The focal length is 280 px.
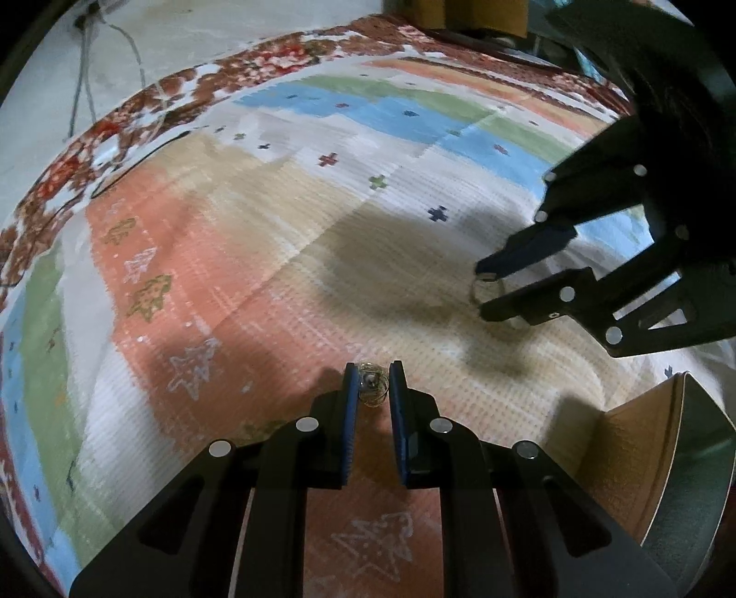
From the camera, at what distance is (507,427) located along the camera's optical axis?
0.399 feet

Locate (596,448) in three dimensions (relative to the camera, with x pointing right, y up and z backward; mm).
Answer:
(130, -84, -109)

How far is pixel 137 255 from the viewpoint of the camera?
0.186m

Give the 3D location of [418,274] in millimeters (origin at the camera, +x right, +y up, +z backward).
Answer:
(28, 18, -171)

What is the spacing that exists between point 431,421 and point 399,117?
1.083 ft

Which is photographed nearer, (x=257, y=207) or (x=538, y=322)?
(x=538, y=322)

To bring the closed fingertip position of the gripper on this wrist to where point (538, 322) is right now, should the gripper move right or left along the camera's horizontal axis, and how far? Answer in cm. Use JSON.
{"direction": "right", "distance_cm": 7.8}

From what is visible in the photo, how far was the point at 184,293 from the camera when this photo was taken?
0.162m

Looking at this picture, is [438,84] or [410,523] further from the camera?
[438,84]

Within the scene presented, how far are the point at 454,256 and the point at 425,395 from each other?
11.0 centimetres

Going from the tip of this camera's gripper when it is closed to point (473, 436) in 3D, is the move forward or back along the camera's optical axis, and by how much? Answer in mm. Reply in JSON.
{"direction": "back", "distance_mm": 60}

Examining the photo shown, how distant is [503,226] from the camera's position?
0.192 meters

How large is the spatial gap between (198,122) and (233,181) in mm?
287

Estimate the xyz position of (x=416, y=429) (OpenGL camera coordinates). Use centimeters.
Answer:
(1.3, -3.7, -7.8)

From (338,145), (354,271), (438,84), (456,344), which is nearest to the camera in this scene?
(456,344)

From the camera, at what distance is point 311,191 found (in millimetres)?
213

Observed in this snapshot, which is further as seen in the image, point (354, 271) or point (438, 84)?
point (438, 84)

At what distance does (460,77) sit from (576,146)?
1.111ft

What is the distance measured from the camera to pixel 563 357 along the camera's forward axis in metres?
0.139

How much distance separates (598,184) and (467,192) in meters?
0.124

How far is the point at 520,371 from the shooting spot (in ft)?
0.450

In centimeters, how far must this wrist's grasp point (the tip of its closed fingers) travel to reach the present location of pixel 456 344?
4.9

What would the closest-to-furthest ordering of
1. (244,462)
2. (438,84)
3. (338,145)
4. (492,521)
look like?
1. (492,521)
2. (244,462)
3. (338,145)
4. (438,84)

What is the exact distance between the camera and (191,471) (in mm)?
52

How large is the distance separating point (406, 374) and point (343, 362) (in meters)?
0.032

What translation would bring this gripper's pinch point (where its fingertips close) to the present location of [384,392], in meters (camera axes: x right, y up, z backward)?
(0.005, -0.007, 0.002)

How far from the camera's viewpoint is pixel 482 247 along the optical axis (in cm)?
18.4
